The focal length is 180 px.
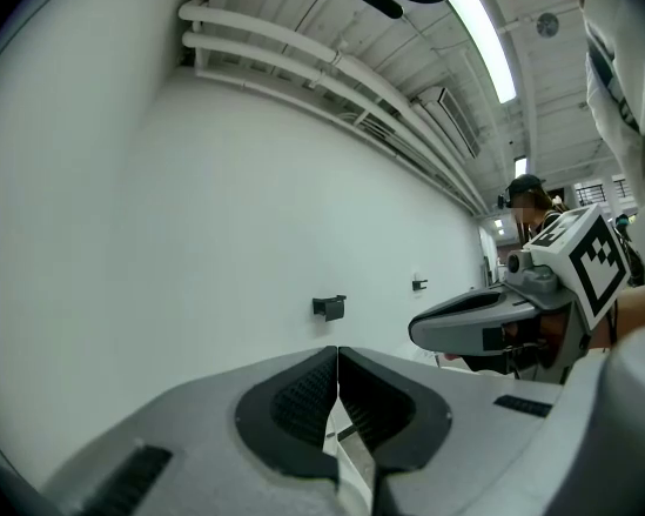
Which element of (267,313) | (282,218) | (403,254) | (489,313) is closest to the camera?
(489,313)

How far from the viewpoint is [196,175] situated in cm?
77.0

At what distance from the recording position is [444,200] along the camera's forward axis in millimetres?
2638

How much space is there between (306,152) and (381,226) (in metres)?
0.85

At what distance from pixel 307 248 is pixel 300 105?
1123 mm

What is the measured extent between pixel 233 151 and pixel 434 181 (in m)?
2.62

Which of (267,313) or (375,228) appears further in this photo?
(375,228)

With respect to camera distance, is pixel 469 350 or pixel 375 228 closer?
pixel 469 350

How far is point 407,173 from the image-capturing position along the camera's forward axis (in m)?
1.96

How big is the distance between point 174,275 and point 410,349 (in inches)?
57.99

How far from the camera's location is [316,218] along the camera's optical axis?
1.13 meters

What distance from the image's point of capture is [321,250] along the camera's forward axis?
1.11 m

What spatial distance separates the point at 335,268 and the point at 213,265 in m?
0.71

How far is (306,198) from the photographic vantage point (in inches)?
43.53

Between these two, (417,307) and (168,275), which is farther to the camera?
(417,307)

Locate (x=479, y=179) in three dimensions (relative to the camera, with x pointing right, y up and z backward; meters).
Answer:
(3.195, 1.635, -2.695)

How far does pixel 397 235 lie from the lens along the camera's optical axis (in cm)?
160.0

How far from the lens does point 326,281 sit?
3.578ft

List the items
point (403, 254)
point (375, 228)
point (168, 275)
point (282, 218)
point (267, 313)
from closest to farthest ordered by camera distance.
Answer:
point (168, 275) < point (267, 313) < point (282, 218) < point (375, 228) < point (403, 254)

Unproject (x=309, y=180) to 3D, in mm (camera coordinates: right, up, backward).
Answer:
(-90, 522, -1140)

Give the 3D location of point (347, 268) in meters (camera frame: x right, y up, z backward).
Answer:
(0.168, -0.072, -1.199)

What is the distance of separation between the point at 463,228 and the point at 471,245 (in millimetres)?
624

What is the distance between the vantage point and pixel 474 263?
3.26m
